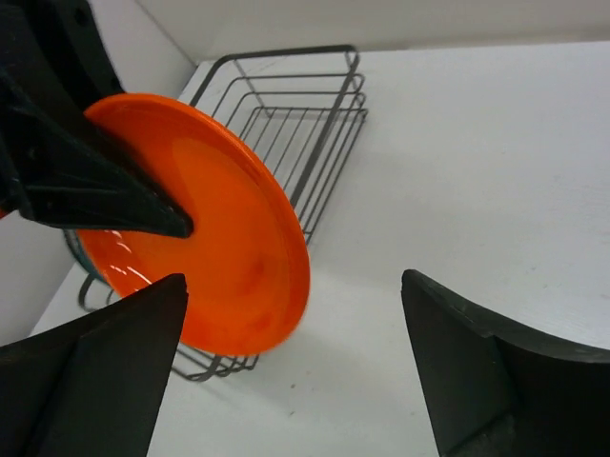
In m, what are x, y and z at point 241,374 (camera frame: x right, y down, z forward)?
(-0.076, 0.168, 0.440)

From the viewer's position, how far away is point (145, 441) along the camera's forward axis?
0.110 m

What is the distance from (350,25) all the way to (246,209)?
1.635 feet

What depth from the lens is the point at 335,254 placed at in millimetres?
452

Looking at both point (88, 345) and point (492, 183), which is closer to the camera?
point (88, 345)

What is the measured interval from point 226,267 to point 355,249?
260 millimetres

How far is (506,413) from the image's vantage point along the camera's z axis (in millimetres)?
71

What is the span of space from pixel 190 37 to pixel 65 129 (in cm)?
71.7

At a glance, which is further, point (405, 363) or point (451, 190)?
point (451, 190)

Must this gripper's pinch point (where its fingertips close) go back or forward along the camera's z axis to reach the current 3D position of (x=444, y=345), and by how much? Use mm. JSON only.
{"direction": "back", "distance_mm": 47}

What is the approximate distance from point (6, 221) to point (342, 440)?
0.659m

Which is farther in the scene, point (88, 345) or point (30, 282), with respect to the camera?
point (30, 282)

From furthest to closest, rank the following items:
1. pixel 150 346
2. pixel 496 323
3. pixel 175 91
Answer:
1. pixel 175 91
2. pixel 150 346
3. pixel 496 323

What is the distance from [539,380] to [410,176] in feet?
1.352

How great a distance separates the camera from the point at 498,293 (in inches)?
13.94

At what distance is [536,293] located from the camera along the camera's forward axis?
1.114ft

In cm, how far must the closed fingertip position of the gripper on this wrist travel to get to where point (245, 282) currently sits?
6.1

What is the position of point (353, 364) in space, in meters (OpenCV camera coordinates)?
(0.048, 0.137, 0.387)

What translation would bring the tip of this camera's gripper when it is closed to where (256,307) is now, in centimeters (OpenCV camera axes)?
(-2.2, 2.3, 5.6)

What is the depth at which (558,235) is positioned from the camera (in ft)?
1.155

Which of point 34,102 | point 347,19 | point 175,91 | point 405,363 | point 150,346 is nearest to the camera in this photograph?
point 150,346

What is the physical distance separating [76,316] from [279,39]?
0.594 m

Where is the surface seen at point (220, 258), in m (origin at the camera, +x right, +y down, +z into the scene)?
(-0.046, 0.015, 0.203)

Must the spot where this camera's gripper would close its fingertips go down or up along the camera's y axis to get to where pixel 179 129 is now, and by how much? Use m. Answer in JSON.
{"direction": "up", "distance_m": 0.064}

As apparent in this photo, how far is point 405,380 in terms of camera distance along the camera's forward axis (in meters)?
0.358

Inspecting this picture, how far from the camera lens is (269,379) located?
421mm

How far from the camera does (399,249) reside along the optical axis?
0.419 meters
